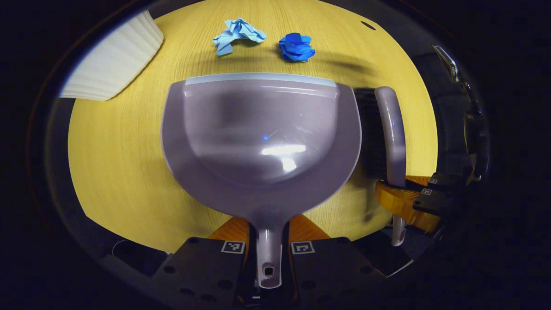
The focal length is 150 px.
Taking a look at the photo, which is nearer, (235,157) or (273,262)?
(273,262)

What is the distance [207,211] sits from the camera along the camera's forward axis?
170mm

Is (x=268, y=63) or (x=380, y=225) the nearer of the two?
(x=268, y=63)

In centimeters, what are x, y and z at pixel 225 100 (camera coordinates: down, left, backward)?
(-6.9, 5.5, -14.6)

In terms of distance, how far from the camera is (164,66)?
5.30 inches

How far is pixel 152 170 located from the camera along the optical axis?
0.491 ft

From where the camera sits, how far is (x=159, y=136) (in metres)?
0.15

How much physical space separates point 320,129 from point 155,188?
0.24 meters

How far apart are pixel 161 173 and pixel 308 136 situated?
195mm

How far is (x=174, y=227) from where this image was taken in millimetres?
165

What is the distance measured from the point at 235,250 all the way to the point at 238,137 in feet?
0.40

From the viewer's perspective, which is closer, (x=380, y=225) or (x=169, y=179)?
(x=169, y=179)

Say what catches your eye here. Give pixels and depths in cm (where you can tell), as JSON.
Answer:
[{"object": "dark blue crumpled paper", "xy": [296, 46], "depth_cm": 13.0}, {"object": "yellow desktop", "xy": [116, 154]}, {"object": "grey broom", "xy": [391, 135]}, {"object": "white ribbed bin", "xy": [114, 61]}, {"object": "grey dustpan", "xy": [261, 139], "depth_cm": 15.8}, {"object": "light blue crumpled paper", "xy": [237, 33]}]

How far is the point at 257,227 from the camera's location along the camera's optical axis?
10.8 centimetres

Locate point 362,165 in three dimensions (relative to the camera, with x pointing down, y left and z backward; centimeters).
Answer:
(1.8, -13.1, -19.5)

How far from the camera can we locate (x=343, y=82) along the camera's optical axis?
0.18 metres

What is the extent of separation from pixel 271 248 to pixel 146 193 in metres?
0.20

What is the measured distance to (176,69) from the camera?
0.461ft
